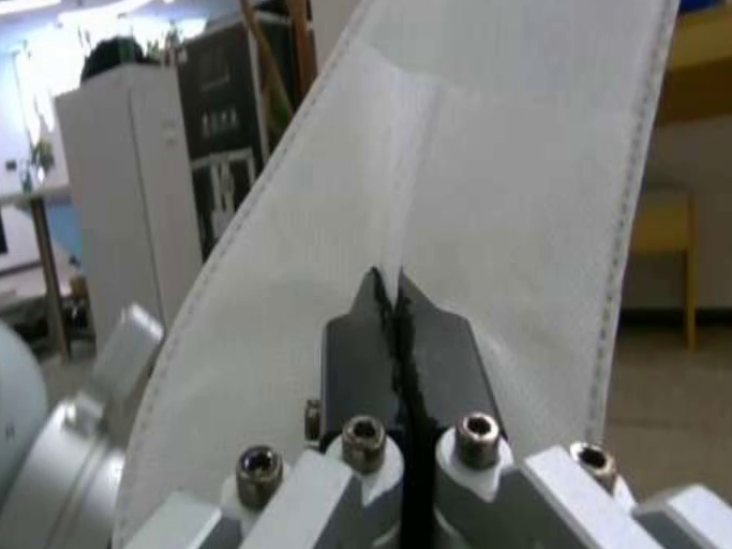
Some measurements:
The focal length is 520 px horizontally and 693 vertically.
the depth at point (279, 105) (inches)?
approximately 109.3 in
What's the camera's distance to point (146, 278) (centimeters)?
approximately 204.3 cm
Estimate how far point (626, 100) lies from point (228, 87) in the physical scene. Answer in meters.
approximately 2.848 m
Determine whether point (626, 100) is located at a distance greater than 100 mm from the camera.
yes
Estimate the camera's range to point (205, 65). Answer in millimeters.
approximately 2862 mm
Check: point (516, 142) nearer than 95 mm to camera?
no
